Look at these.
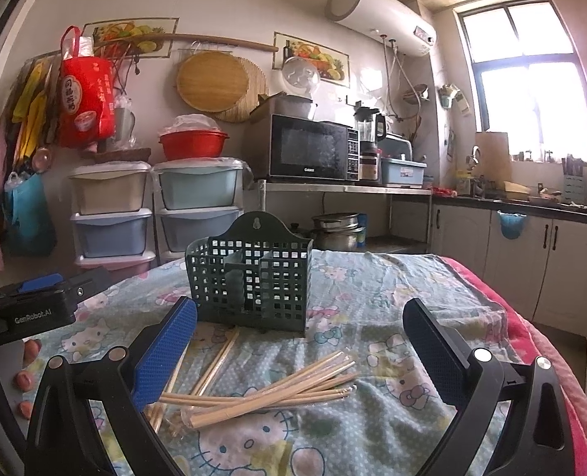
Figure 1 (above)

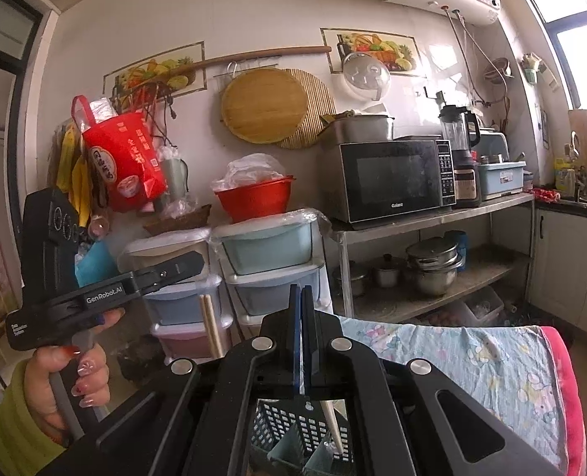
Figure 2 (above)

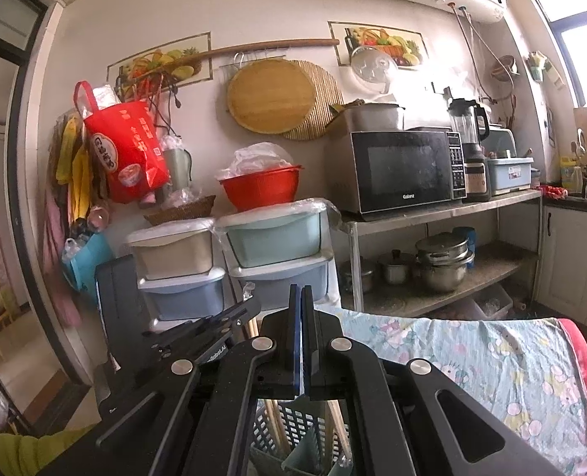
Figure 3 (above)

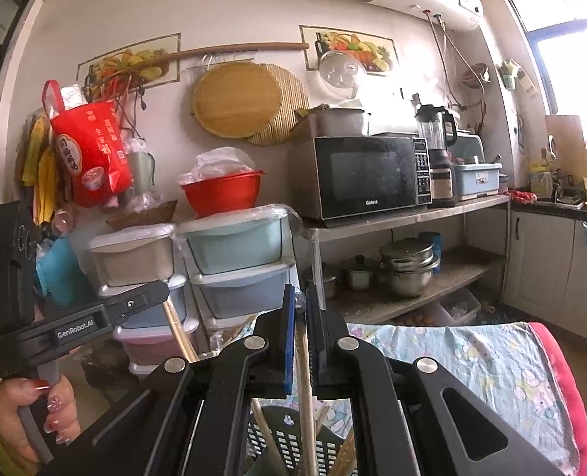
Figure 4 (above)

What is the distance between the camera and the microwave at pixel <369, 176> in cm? 78.3 centimetres
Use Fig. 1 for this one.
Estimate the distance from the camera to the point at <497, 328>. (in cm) 26.1 centimetres
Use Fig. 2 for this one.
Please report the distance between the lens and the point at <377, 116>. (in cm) 73.0 centimetres
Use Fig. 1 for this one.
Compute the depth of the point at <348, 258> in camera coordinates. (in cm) 70.0 centimetres
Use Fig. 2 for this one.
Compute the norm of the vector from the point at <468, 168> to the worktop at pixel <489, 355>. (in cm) 74.8 centimetres
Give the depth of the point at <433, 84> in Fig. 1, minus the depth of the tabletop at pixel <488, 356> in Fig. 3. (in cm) 116.6 centimetres
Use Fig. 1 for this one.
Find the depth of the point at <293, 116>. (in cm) 96.4 centimetres
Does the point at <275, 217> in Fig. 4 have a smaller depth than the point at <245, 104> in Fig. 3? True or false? true
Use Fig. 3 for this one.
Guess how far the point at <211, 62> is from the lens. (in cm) 90.8 centimetres
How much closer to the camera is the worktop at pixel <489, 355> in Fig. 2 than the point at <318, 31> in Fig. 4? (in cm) 59.7 centimetres
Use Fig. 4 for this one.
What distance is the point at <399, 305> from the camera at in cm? 89.7 centimetres
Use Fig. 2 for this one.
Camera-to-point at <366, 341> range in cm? 56.7 centimetres
